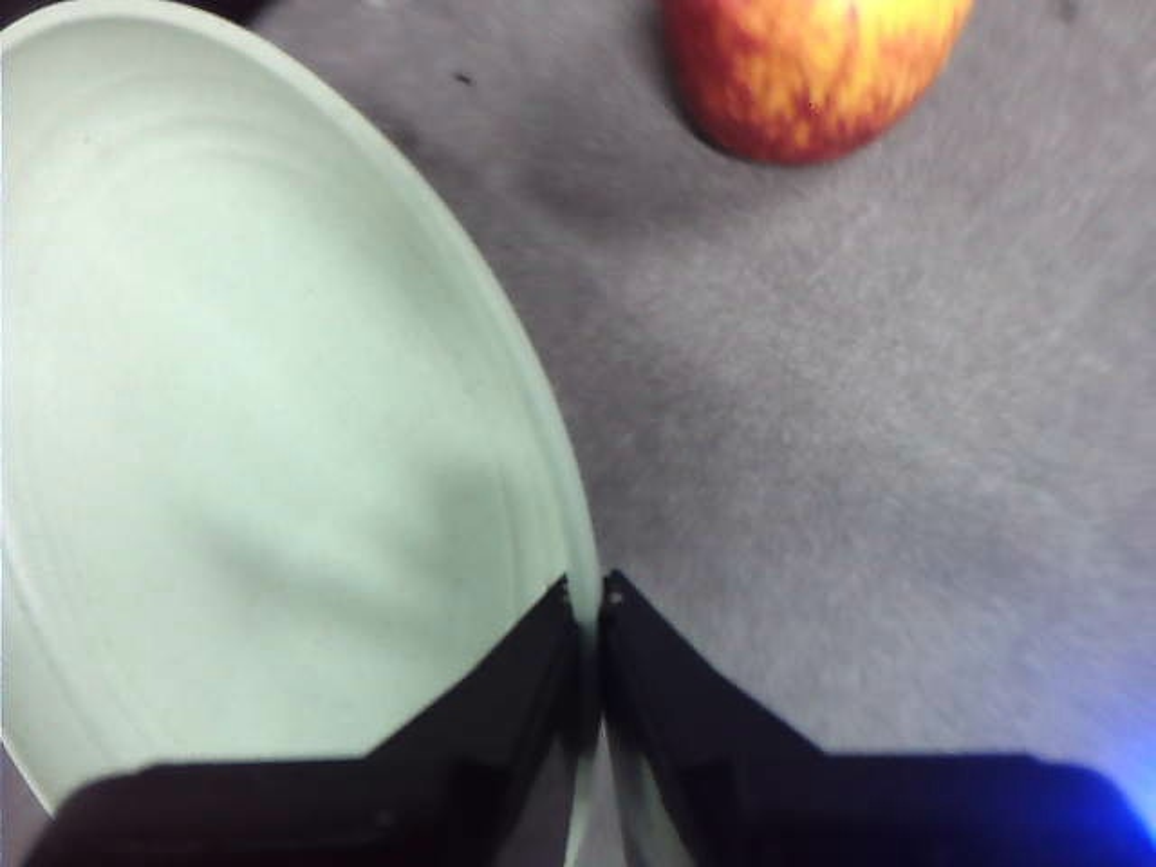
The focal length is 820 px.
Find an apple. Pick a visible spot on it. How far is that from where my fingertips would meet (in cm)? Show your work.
Where the fingertips would meet: at (590, 599), depth ≈ 13.3 cm
Apple: at (784, 80), depth ≈ 19.0 cm
Forward = object depth - fingertip depth = 19.0 - 13.3 = 5.7 cm
Right of the fingertips ≈ 4.5 cm
Down from the fingertips ≈ -10.8 cm
Total distance = √(forward² + right² + down²) = √(5.7² + 4.5² + (-10.8)²) = 13.0 cm
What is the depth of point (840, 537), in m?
0.21
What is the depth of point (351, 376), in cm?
15.1
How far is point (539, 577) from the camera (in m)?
0.14
